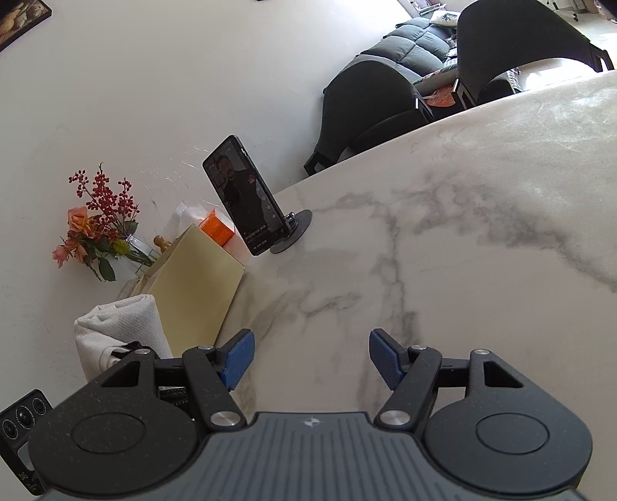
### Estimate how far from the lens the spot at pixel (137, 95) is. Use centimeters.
Maybe 70.3 centimeters.

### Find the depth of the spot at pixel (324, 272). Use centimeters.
It's 30.9 centimeters away.

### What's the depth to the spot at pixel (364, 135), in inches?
Estimated at 44.1 inches.

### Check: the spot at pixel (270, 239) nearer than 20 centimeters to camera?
no

